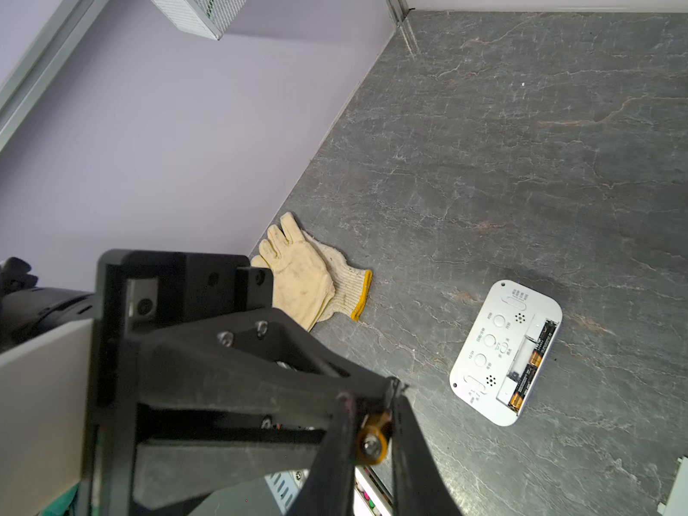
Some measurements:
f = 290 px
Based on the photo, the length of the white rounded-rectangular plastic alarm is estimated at 13.4 cm.
